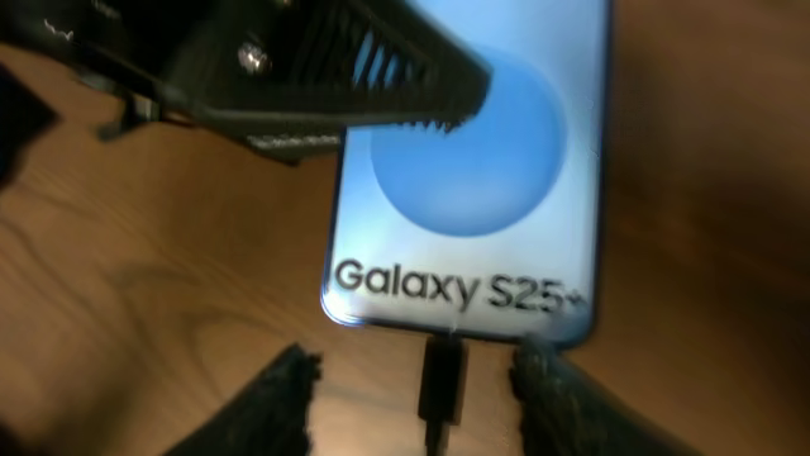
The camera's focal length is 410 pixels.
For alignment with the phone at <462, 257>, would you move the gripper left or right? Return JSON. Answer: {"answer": "right"}
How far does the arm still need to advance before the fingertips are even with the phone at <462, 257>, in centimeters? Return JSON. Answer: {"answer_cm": 2.5}
